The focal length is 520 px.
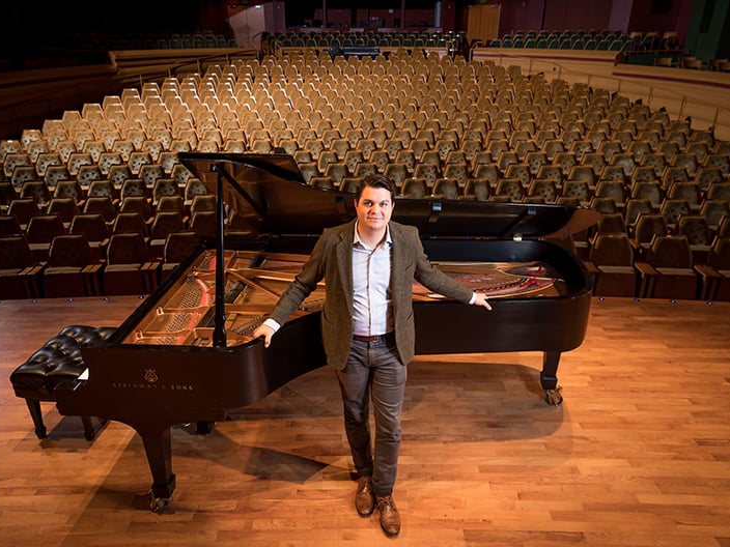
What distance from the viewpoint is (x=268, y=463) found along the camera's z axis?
7.17 ft

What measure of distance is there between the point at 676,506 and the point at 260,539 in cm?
157

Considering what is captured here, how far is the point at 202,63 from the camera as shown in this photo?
12.7 metres

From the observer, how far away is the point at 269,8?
17.4 m

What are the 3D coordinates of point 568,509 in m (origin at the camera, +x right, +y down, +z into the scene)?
(0.78, 0.90, 1.97)

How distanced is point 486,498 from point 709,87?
26.6ft

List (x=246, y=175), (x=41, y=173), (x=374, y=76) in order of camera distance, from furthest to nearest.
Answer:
(x=374, y=76), (x=41, y=173), (x=246, y=175)

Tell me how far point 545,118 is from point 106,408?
676 centimetres

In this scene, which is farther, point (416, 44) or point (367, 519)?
point (416, 44)

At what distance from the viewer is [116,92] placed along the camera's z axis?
1016 centimetres

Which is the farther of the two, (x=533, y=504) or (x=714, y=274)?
(x=714, y=274)

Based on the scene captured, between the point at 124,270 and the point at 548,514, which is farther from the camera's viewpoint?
the point at 124,270

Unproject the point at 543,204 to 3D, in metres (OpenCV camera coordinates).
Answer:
(0.89, -0.34, 2.59)

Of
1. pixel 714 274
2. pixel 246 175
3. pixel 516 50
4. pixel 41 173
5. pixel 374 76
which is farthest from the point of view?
pixel 516 50

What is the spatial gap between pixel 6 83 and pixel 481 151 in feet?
22.4

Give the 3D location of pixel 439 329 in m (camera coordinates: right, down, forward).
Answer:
(0.30, 0.23, 2.09)

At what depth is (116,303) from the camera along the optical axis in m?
3.51

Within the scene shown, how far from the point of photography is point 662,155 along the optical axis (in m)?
5.54

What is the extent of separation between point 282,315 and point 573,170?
4.20m

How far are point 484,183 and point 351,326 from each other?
3.39 meters

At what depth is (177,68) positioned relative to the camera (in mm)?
12145

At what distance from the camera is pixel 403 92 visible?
8.87m

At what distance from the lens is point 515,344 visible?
212 cm
